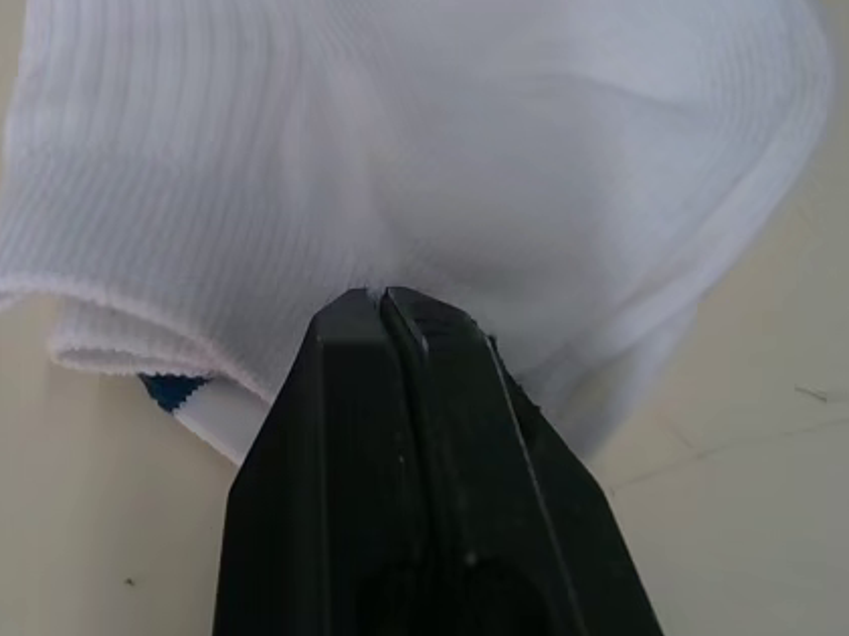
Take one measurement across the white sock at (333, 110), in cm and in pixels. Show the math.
Physical size ≈ 10.1 cm
Edges: (22, 60), (788, 185)
Apparent size = √((788 − 22)² + (185 − 60)²) = 776 px
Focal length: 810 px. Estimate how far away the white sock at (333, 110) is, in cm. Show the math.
Depth = focal length × physical size / apparent size = 810 × 10.1 / 776 = 10.5 cm
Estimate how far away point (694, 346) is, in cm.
9.8
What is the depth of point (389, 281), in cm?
9.8
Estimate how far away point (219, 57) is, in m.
0.106
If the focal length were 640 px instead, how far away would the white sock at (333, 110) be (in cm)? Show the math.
Depth = focal length × physical size / apparent size = 640 × 10.1 / 776 = 8.3 cm
